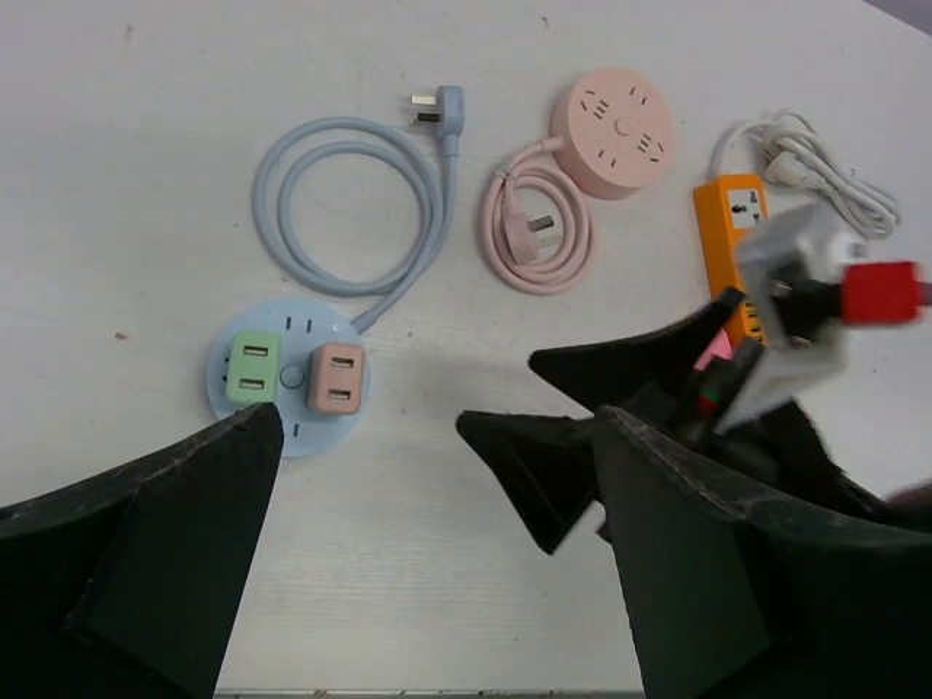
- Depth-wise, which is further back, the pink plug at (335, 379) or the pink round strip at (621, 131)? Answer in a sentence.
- The pink round strip is the farther one.
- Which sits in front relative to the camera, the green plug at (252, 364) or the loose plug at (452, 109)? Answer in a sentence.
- I'd say the green plug.
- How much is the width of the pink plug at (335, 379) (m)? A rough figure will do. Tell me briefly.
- The pink plug at (335, 379): about 0.03 m.
